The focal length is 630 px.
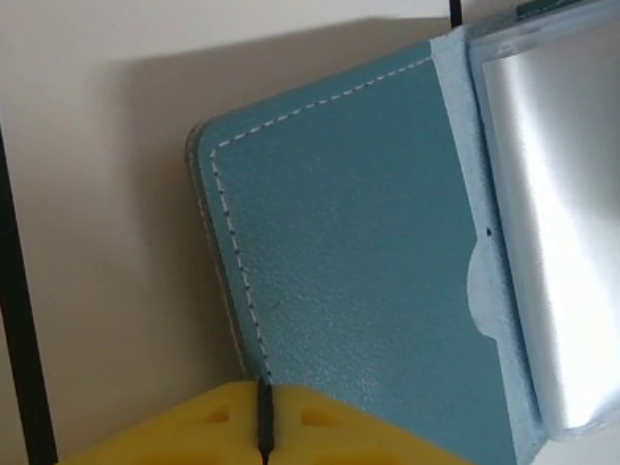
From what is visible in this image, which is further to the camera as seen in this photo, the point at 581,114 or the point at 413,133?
the point at 581,114

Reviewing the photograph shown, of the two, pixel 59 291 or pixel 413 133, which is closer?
pixel 59 291

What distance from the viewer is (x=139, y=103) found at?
0.303 ft

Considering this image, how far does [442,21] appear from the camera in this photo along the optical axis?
13.4 cm

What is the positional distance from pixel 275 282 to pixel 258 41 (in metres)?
0.042

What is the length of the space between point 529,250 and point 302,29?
0.068 metres

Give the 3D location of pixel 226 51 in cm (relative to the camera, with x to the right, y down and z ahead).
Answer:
(-1.4, -3.0, 10.1)

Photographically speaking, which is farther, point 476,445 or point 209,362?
point 476,445

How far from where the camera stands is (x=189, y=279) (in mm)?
100

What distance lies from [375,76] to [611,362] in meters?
0.092

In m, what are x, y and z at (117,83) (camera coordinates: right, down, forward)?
(-0.029, -0.022, 0.090)

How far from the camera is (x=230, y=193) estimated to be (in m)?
0.087

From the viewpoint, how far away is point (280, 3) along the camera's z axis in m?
0.107

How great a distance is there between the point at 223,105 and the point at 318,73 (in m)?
0.021

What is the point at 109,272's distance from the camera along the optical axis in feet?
0.301

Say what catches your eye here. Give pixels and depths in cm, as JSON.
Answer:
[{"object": "card holder", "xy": [370, 234], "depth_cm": 10.5}, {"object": "pocket pages", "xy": [592, 217], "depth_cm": 14.3}]

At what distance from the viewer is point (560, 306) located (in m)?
0.143

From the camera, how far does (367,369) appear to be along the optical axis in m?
0.107
